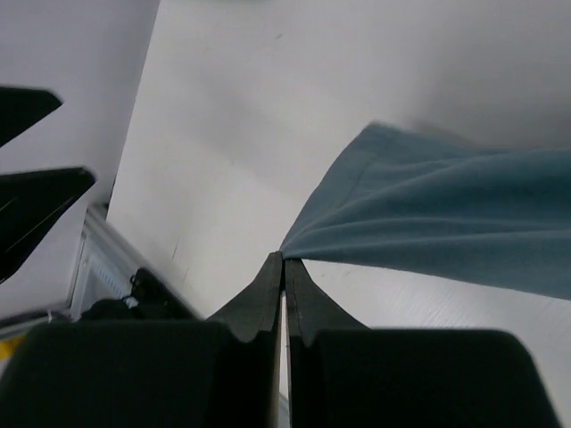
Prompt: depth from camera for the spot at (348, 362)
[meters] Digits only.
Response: 0.032

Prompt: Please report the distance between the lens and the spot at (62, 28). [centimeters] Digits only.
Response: 53.8

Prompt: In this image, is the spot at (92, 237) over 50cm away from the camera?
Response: yes

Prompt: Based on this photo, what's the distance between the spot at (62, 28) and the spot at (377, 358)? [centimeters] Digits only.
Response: 69.2

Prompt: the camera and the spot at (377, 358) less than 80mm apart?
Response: yes

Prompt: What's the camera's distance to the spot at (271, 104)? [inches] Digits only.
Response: 18.4

